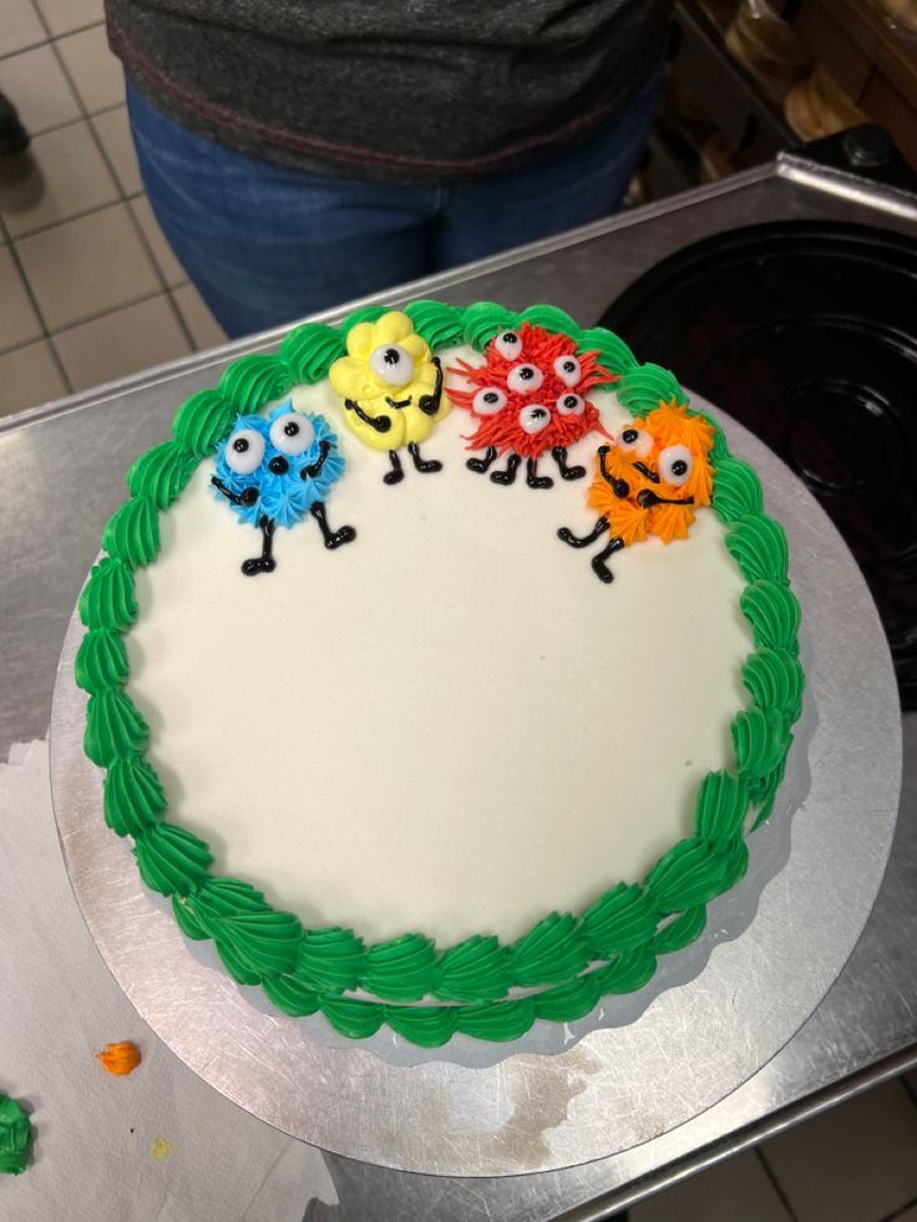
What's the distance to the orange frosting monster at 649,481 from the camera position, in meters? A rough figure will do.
The camera is 0.44 meters from the orange frosting monster at 649,481.

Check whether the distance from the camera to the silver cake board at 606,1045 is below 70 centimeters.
yes

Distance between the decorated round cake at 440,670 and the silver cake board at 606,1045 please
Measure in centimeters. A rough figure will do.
Close to 13 centimeters.

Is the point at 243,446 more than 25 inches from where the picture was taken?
no

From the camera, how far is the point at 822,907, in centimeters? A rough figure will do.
45 centimeters or so.

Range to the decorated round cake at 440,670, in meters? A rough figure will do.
It's roughly 0.43 meters from the lens.

